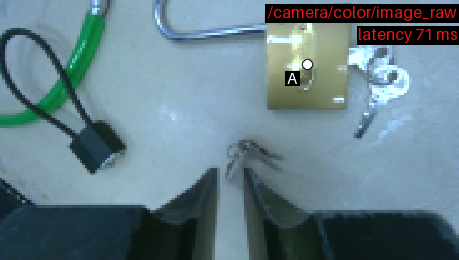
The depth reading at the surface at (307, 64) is 13.1 centimeters.
